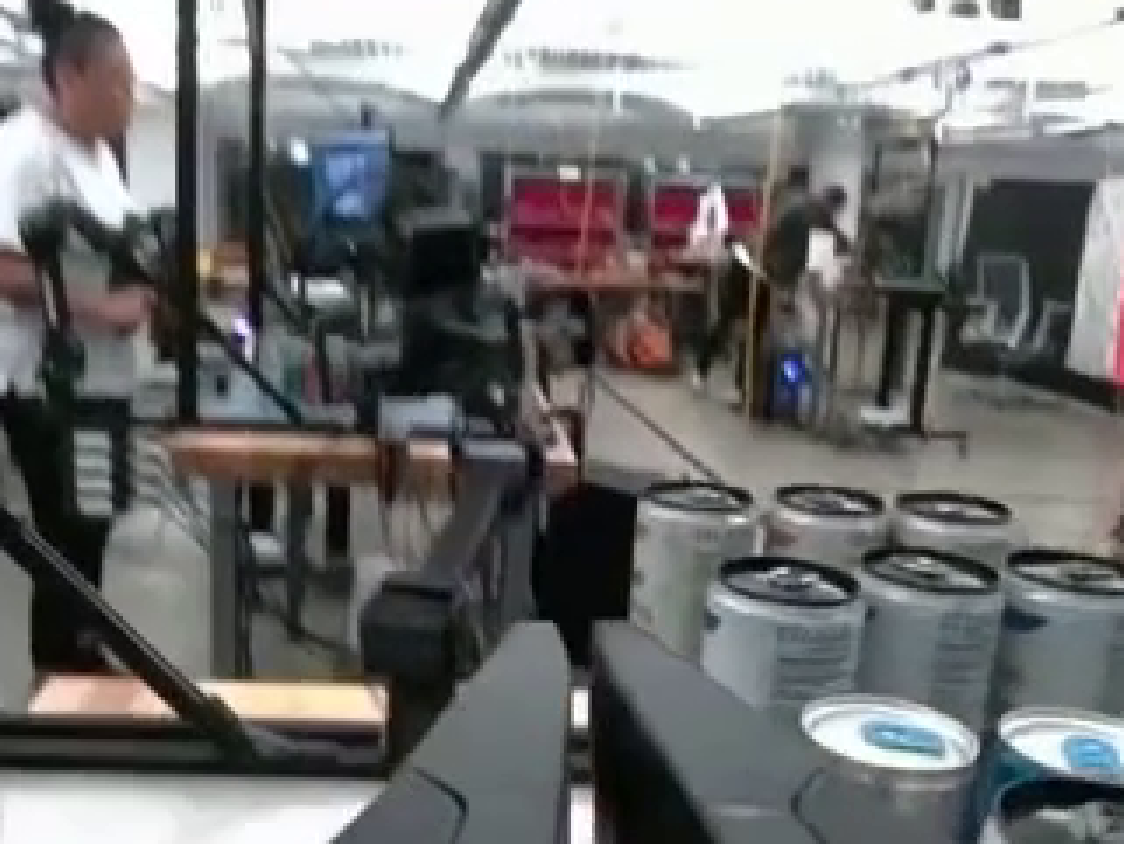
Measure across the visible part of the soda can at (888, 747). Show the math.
True span ~ 5.3 cm
Endpoints: (809, 708), (972, 790)
Span in the image = sqrt((972 - 809)**2 + (790 - 708)**2) = 182 px
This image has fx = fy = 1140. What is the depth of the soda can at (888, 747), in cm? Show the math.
Distance from the camera = focal length * true span / span in the image = 1140 * 5.3 / 182 = 33.2 cm
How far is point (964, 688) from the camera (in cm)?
42.1
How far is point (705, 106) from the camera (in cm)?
498.8
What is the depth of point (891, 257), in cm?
496.0
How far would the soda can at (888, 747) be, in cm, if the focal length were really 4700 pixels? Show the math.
Distance from the camera = focal length * true span / span in the image = 4700 * 5.3 / 182 = 136.9 cm
